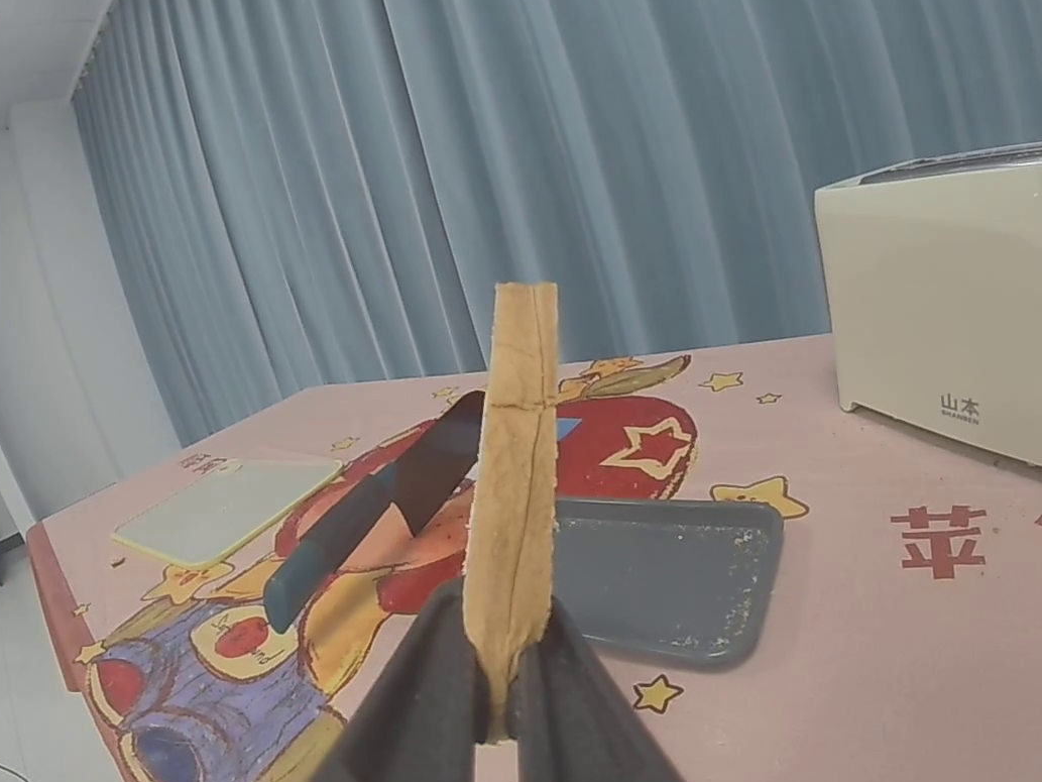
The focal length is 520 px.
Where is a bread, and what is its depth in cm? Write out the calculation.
Location: (516, 471)
Opposite edges: (471, 505), (554, 509)
Size in the image = √((554 - 471)² + (509 - 505)²) = 83 px
Physical size ≈ 1.3 cm
Distance from the camera = focal length · physical size / size in the image = 520 · 1.3 / 83 = 8.1 cm
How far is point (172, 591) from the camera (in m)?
0.353
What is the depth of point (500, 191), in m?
1.245
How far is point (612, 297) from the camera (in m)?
1.194
